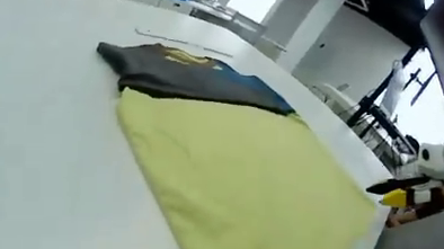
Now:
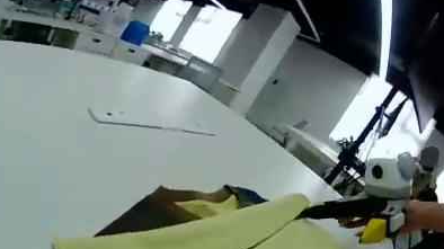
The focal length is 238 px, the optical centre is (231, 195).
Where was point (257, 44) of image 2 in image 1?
[304, 7]
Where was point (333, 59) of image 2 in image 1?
[380, 29]
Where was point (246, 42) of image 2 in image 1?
[293, 4]
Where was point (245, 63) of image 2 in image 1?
[291, 24]
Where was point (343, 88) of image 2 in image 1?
[387, 58]
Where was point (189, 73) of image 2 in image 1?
[234, 27]
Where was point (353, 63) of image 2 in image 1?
[399, 35]
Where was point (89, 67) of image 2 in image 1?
[136, 9]
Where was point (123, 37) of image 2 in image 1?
out of view
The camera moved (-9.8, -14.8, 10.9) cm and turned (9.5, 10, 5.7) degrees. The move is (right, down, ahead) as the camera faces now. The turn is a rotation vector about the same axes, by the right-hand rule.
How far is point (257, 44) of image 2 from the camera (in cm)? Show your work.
Match in image 1: (304, 7)
Lens distortion: too large to triangulate
Depth ≈ 391.1 cm
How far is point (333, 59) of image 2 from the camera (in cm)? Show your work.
Match in image 1: (380, 29)
Lens distortion: too large to triangulate
Depth ≈ 434.6 cm
